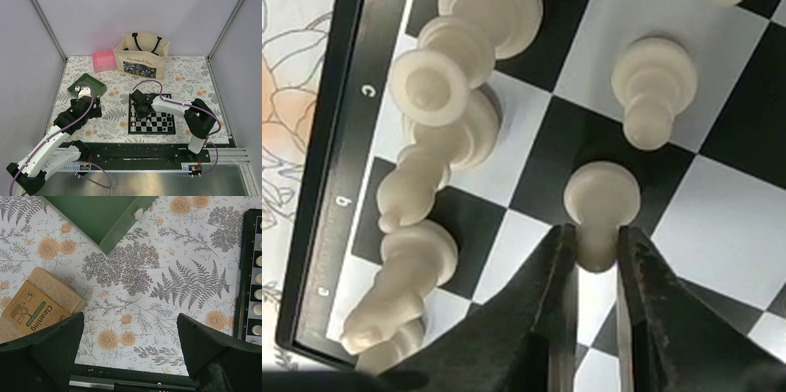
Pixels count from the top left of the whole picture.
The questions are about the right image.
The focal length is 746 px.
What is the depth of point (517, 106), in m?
0.152
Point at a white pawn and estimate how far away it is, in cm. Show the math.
Location: (600, 194)
Edges: (572, 223), (639, 207)
Size in the image = sqrt((639 - 572)^2 + (223 - 207)^2) = 69 px
True size: about 1.4 cm
Depth = focal length * true size / size in the image = 746 * 1.4 / 69 = 15.1 cm
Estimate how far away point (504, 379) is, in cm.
7.6
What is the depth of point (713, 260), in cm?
16.5
